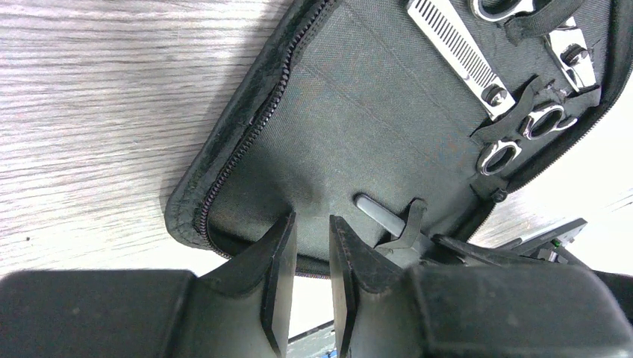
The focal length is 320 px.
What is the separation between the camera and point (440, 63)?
0.130 metres

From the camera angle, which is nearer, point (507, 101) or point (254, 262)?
point (254, 262)

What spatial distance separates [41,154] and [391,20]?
114 millimetres

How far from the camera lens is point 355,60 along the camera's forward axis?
0.371ft

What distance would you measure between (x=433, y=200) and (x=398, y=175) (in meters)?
0.045

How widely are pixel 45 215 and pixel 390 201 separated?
0.149 meters

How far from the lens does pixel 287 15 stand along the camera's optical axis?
0.095m

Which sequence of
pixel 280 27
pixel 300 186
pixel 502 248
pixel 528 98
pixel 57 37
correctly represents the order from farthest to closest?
pixel 502 248 > pixel 528 98 > pixel 300 186 > pixel 280 27 > pixel 57 37

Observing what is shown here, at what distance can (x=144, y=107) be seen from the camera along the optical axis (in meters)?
0.095

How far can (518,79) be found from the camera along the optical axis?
15.4cm

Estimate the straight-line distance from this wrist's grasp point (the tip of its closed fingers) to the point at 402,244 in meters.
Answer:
0.077

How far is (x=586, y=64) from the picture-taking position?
0.160 metres

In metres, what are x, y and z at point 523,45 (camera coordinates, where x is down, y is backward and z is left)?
(-0.059, -0.139, -0.090)

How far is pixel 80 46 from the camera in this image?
0.079 m

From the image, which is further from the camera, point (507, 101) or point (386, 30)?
point (507, 101)

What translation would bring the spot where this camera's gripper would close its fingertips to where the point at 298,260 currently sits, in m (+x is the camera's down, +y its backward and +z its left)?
(0.025, -0.022, 0.006)

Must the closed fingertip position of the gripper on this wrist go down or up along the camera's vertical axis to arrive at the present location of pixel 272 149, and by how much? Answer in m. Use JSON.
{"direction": "up", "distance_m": 0.030}

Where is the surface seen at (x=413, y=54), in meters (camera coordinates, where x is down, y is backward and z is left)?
(-0.048, -0.122, -0.037)

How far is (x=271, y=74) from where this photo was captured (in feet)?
0.332

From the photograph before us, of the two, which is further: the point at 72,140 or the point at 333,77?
the point at 333,77

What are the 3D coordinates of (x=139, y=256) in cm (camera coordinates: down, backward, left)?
(3.1, -12.8, 7.1)

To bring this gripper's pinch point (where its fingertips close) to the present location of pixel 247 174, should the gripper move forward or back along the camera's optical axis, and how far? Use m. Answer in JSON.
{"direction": "back", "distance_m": 0.026}

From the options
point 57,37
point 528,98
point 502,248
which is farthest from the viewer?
point 502,248

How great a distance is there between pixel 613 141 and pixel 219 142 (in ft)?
1.289

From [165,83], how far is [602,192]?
55.5cm

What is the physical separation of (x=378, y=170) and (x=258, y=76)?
80mm

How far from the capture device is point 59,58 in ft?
0.257
